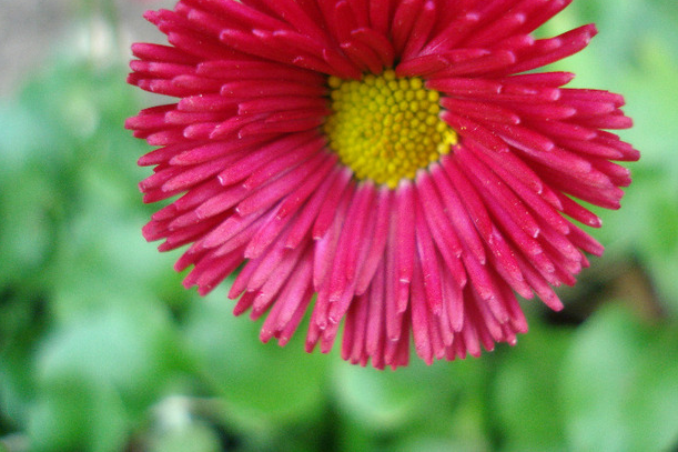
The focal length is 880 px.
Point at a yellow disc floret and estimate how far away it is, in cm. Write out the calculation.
Location: (386, 127)
Endpoints: (332, 110), (451, 146)
Span in pixels = √((451 − 332)² + (146 − 110)²) = 124 px
Real span ≈ 1.0 cm
Depth = focal length × real span ÷ span in pixels = 880 × 1.0 ÷ 124 = 7.1 cm
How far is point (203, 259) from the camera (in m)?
0.064
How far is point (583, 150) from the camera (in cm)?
6.0
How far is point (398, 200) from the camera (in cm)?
7.3
